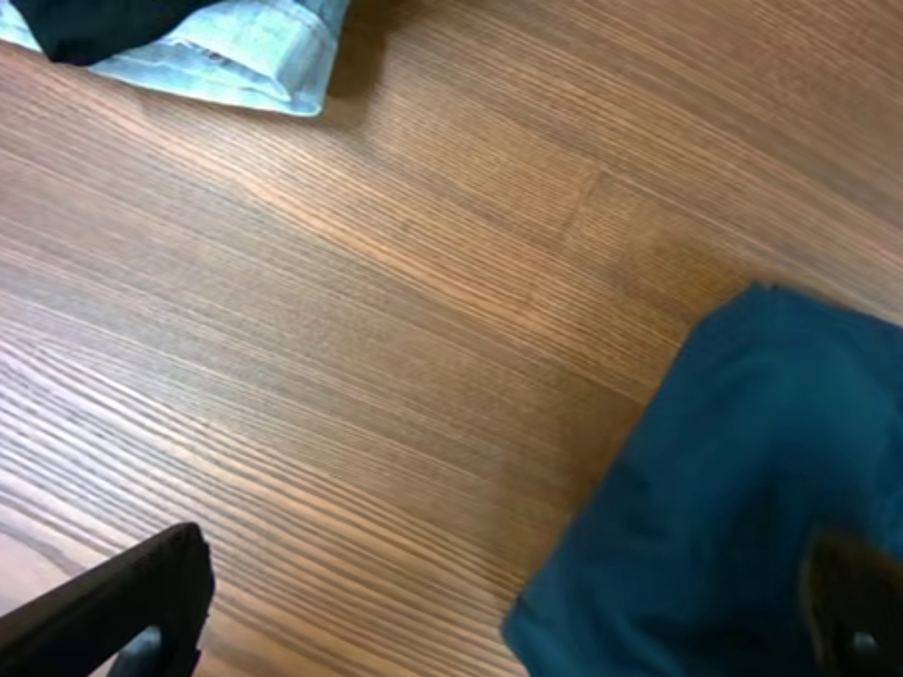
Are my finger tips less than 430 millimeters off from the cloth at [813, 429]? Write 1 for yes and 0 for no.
1
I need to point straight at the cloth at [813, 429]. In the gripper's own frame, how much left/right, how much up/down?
right: 172 millimeters; down: 126 millimeters
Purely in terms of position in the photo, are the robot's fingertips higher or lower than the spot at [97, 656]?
higher
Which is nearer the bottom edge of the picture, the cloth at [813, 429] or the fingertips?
the fingertips
